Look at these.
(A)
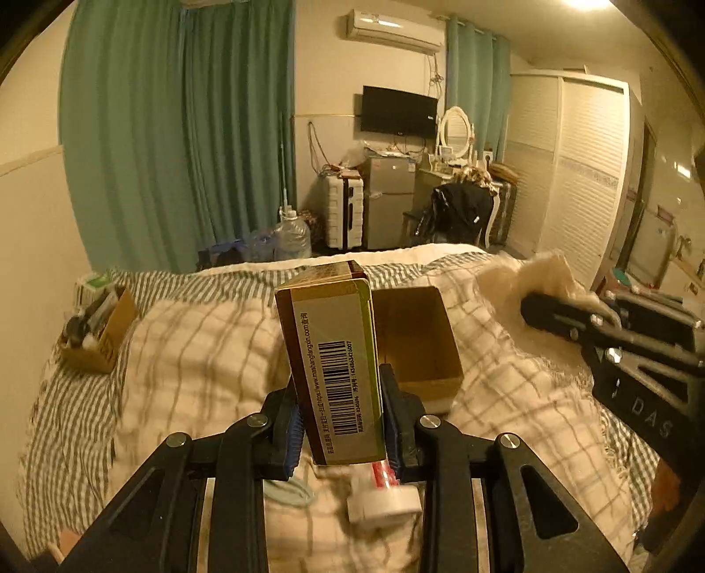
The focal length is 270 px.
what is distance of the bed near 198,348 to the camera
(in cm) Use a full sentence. Relative to the camera, the bed near 198,348 sits at a depth of 34.0 centimetres.
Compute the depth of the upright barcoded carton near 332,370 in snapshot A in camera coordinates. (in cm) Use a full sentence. The upright barcoded carton near 332,370 in snapshot A is at a depth of 8.5 centimetres.
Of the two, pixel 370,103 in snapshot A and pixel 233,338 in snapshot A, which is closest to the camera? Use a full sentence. Of pixel 370,103 in snapshot A and pixel 233,338 in snapshot A, the camera is closer to pixel 233,338 in snapshot A.
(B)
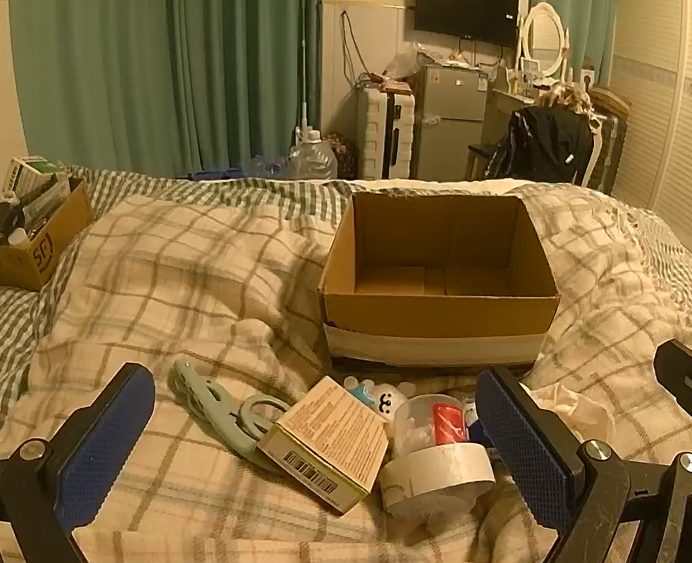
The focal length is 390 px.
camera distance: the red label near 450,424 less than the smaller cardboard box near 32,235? yes
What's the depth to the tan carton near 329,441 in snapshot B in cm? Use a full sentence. From the lens, the tan carton near 329,441 in snapshot B is about 21.4 centimetres away.
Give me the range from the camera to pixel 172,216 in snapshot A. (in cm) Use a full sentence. From the lens, pixel 172,216 in snapshot A is about 135.8 centimetres away.
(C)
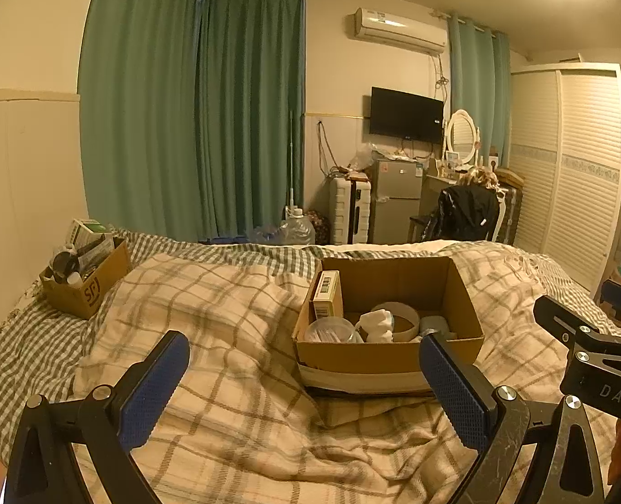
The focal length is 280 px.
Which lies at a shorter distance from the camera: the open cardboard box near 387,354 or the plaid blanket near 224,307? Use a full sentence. Of the open cardboard box near 387,354 and the plaid blanket near 224,307, the camera is closer to the open cardboard box.
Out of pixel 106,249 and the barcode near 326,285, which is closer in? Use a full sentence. Of pixel 106,249 and the barcode near 326,285, the camera is closer to the barcode near 326,285.
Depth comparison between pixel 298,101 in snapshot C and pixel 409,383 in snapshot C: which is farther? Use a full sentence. Comparing how far pixel 298,101 in snapshot C and pixel 409,383 in snapshot C are from the camera, the farther is pixel 298,101 in snapshot C.
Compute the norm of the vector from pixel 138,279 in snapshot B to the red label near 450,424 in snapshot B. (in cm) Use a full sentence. Measured point to point, pixel 138,279 in snapshot B and the red label near 450,424 in snapshot B are 29.9 centimetres apart.
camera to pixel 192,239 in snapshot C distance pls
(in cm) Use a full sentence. Pixel 192,239 in snapshot C lies at roughly 190.3 centimetres from the camera.
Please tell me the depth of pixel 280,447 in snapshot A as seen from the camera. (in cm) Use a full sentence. The image puts pixel 280,447 in snapshot A at a depth of 6.7 centimetres.
